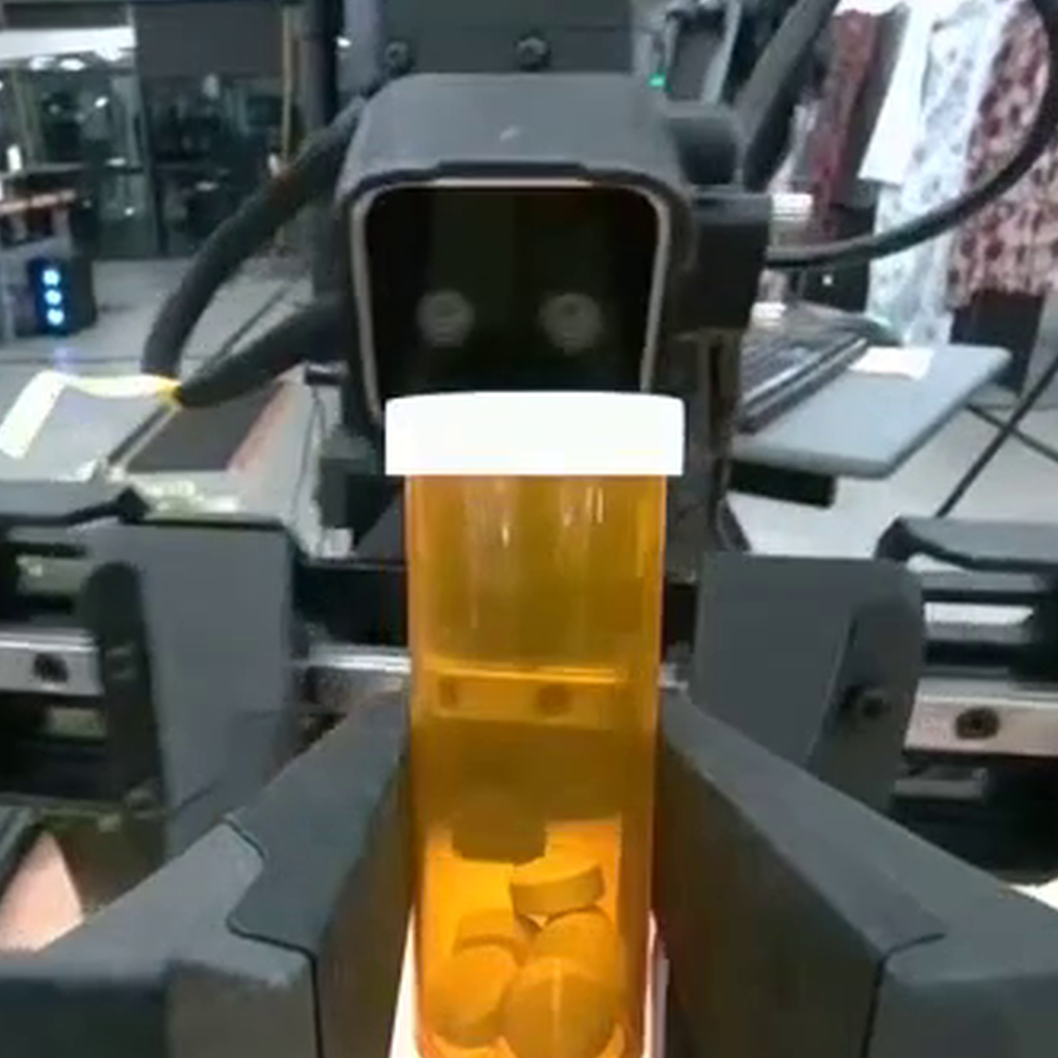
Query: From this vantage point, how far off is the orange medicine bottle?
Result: approx. 8.5 cm
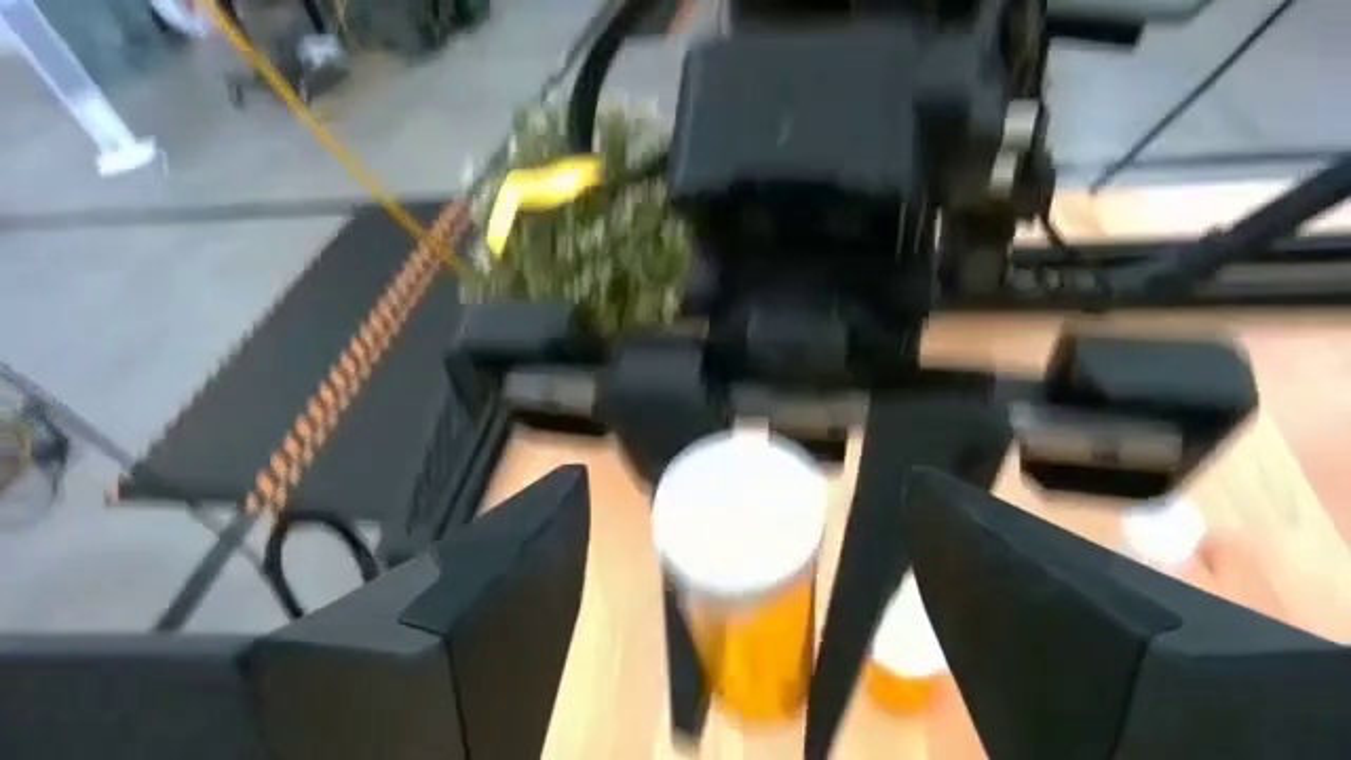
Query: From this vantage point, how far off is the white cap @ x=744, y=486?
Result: approx. 10.3 cm
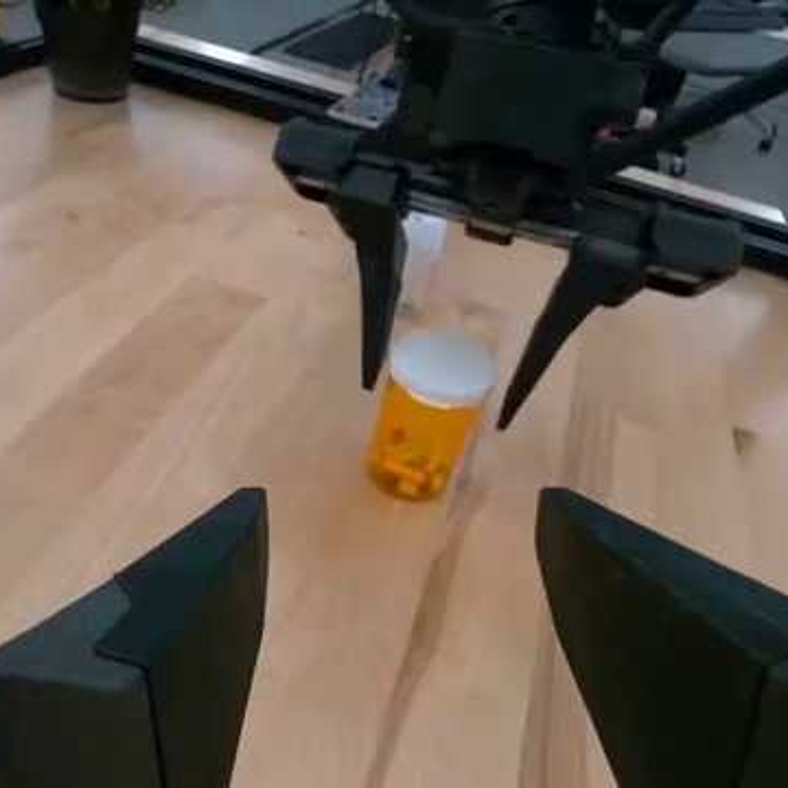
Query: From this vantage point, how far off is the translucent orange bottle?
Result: approx. 29.4 cm
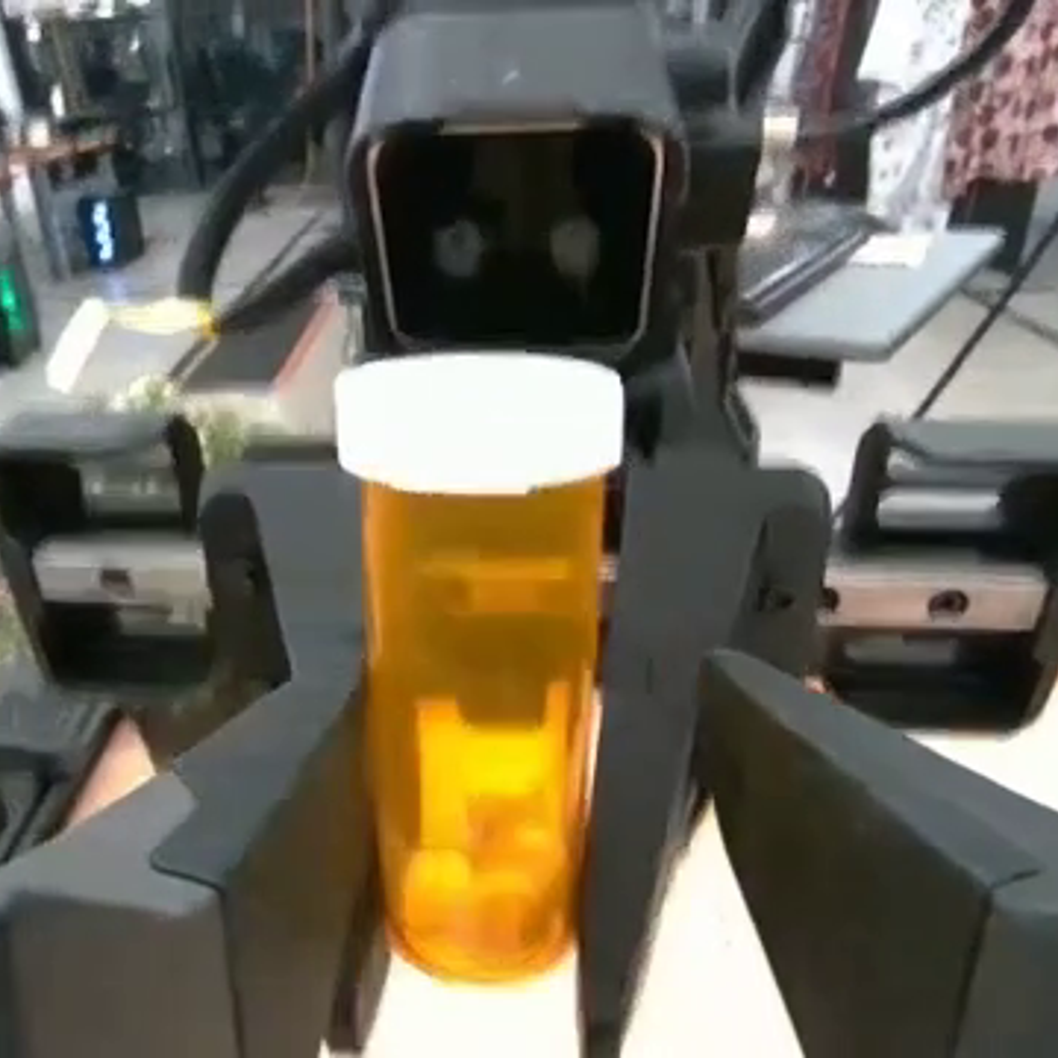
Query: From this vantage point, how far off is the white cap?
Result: approx. 7.9 cm
